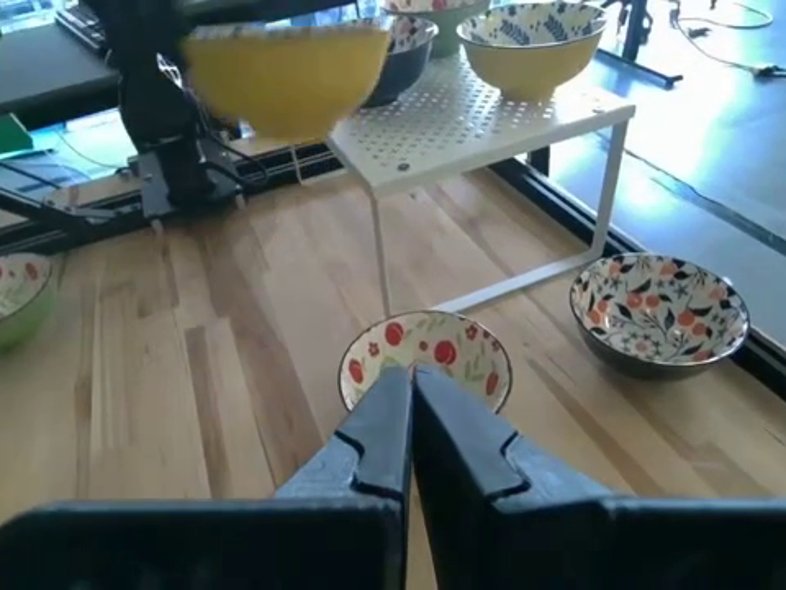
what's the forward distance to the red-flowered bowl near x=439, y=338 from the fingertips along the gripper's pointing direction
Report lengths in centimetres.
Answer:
28.2 cm from the fingertips.
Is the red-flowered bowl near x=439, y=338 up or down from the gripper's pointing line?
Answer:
Move down.
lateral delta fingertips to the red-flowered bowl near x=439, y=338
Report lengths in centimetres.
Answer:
About 4.9 cm right.
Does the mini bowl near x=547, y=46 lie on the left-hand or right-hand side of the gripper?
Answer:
Right for the mini bowl near x=547, y=46.
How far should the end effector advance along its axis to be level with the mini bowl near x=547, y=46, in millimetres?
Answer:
It's 336 mm.
